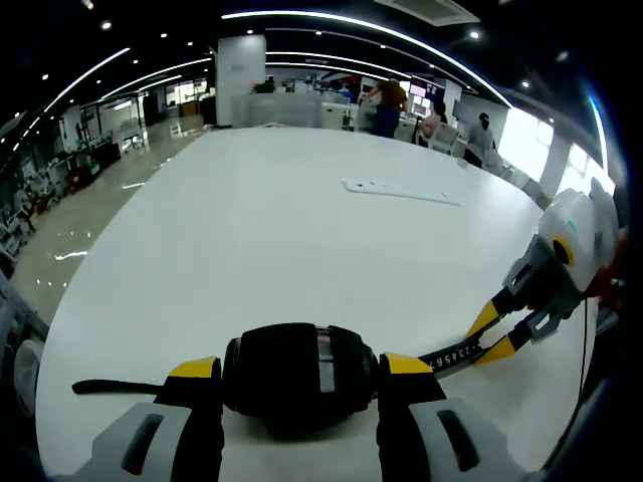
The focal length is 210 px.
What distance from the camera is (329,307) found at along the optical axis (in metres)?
0.195

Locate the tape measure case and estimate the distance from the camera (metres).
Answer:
[298, 353], 0.079 metres

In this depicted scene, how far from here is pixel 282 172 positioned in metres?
0.407

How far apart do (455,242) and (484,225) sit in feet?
0.575

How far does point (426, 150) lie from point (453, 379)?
103.0 centimetres

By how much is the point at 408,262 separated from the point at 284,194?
217 mm

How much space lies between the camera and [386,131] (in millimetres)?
2385

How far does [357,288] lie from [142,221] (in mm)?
335

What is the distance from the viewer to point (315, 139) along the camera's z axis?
648mm

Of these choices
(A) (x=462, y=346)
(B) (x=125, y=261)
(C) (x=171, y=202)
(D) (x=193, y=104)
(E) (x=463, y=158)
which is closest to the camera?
(A) (x=462, y=346)

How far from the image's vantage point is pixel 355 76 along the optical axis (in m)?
4.047

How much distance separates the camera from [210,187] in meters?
0.347

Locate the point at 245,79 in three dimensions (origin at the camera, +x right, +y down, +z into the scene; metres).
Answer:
(-1.550, -4.268, 3.732)

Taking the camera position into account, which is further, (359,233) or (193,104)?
(193,104)

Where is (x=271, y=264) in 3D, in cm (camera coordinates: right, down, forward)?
(-4.0, 1.1, 22.7)

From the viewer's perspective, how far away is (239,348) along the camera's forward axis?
0.085 metres

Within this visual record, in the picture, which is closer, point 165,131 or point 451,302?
point 451,302

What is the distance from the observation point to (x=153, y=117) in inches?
150.08
